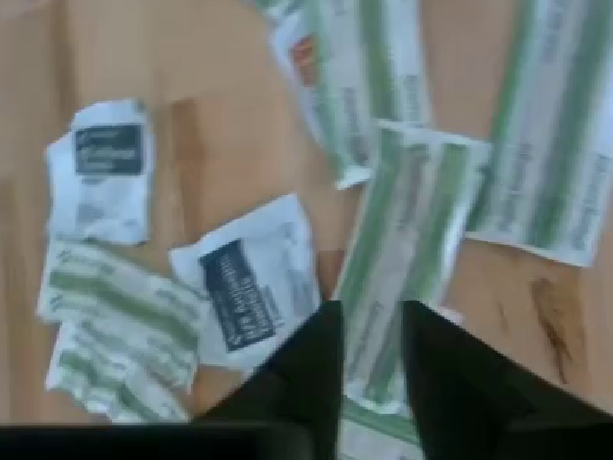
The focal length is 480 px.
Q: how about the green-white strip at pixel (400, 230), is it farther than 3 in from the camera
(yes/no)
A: Yes
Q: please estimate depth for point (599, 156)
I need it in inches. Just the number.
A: 5.0
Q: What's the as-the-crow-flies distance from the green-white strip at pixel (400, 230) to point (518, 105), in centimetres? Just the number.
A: 5.1
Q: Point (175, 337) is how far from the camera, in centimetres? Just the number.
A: 18.1
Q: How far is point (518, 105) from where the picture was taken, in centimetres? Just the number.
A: 13.6
